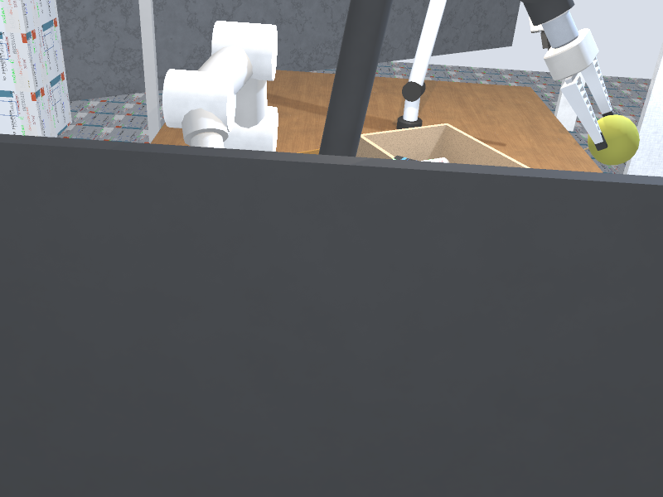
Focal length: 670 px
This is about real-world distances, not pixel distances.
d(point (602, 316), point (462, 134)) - 1018 mm.
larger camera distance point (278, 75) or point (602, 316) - Point (278, 75).
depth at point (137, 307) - 667 mm.
